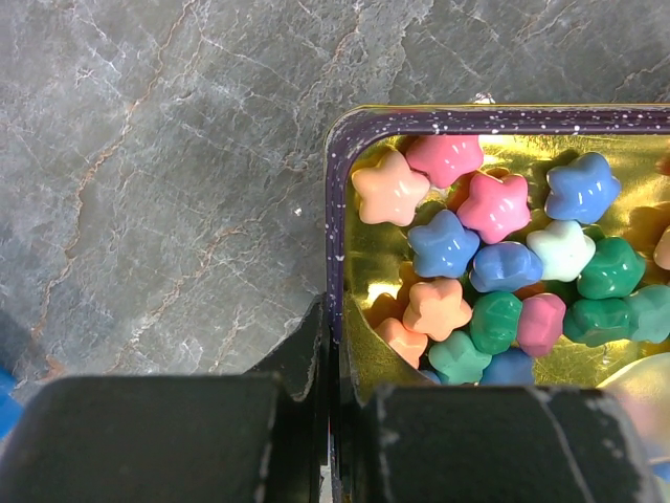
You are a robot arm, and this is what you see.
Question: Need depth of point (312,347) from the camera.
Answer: It's 9.4 centimetres away.

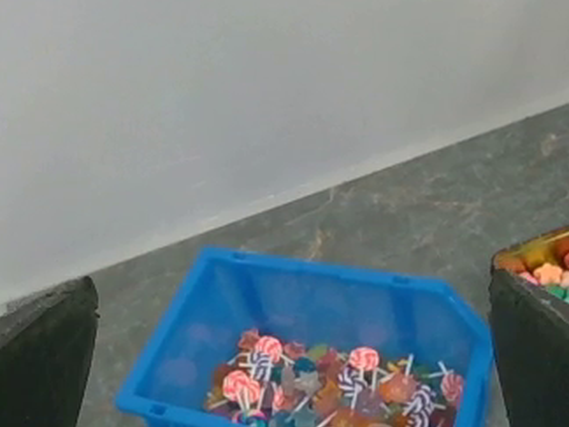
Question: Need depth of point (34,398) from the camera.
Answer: It's 11.6 centimetres away.

